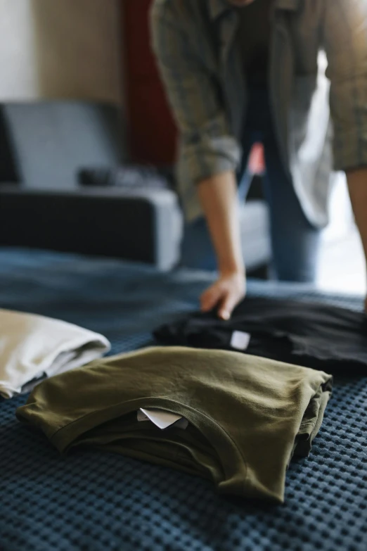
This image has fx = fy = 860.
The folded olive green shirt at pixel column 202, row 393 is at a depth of 86 cm.
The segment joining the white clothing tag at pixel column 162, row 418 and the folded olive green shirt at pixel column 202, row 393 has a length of 5 cm.
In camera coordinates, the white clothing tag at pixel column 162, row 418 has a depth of 84 cm.
